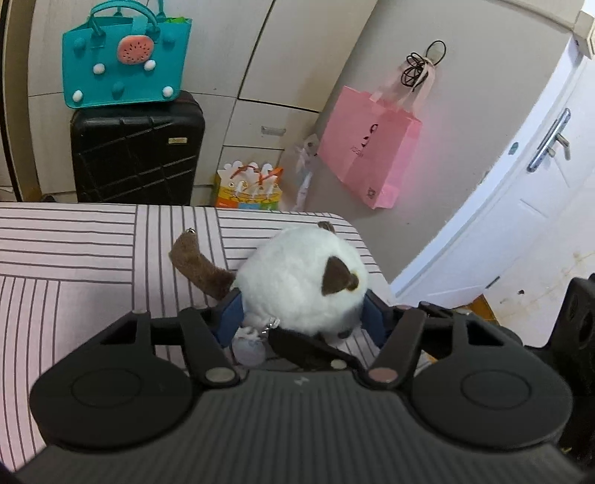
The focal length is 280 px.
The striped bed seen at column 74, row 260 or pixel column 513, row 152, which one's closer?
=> The striped bed seen at column 74, row 260, I think.
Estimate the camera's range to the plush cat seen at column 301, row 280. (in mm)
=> It's about 135 mm away.
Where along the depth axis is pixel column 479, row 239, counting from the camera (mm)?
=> Around 737 mm.
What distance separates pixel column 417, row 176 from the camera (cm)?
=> Roughly 66.9 cm.
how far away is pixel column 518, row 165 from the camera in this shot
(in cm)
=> I'd say 51.0 cm.
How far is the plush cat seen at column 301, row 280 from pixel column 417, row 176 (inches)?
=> They're about 25.0 in apart.
